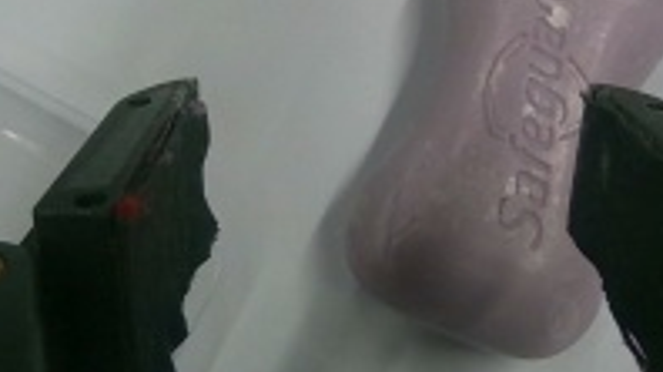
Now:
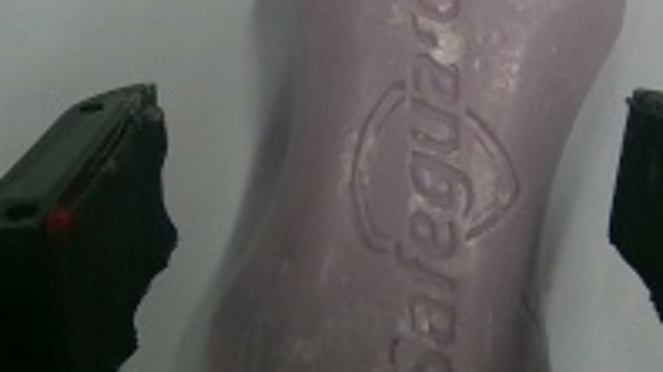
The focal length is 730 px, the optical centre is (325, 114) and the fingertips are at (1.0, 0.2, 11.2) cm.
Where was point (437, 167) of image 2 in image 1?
[544, 90]
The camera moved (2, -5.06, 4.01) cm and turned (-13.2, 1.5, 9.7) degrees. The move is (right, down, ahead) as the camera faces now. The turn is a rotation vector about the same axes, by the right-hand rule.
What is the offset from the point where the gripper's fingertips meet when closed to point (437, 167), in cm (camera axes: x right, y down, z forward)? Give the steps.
In image 1: (544, 90)
Lens distortion: small
Corrected for the turn = (544, 90) rotated by (13.2, -1.5, -9.7) degrees = (510, -118)
Disparity in y = -118 - 167 = -285 px
Pixels from centre = -118 - 114 = -232 px
Depth = (focal length * move down - pixels from centre * move ahead) / disparity = (730 * (-5.06) - (-232) * 4.01) / (-285) = (-3693.8 - (-930.32)) / (-285) = -2763.48 / (-285) = 9.7 cm
Right of the camera = (x - centre x) * depth / focal length = (437 - 325) * 9.7 / 730 = 1.5 cm
Down from the camera = (y - centre y) * depth / focal length = (167 - 114) * 9.7 / 730 = 0.7 cm
Offset = (right, down, depth) - fingertips = (1.5, 0.7, 9.7) - (1.0, 0.2, 11.2) = (0.5, 0.5, -1.5) cm
Is that point where the fingertips would close? yes
